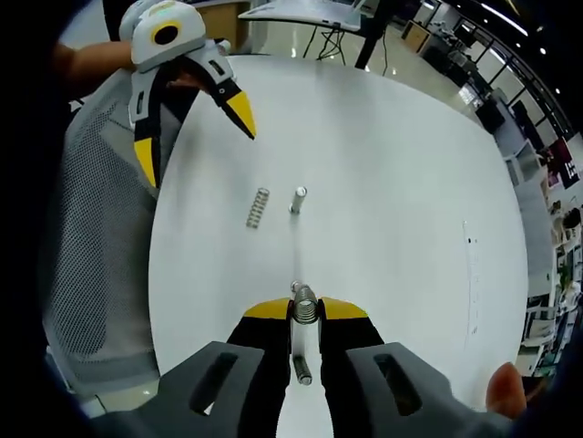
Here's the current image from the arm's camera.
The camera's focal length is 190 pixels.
I'd like the distance from the camera to point (258, 117).
a: 54.4 centimetres b: 16.2 centimetres c: 8.8 centimetres d: 29.7 centimetres
=> d
depth from camera for point (356, 195)
a: 27.5 centimetres b: 8.4 centimetres c: 49.8 centimetres d: 15.2 centimetres
=> a
Find the depth of point (292, 127).
a: 16.0 centimetres b: 29.9 centimetres
=> b
How far is point (262, 167) from where the picture was taken?
a: 26.7 centimetres b: 16.1 centimetres
=> a
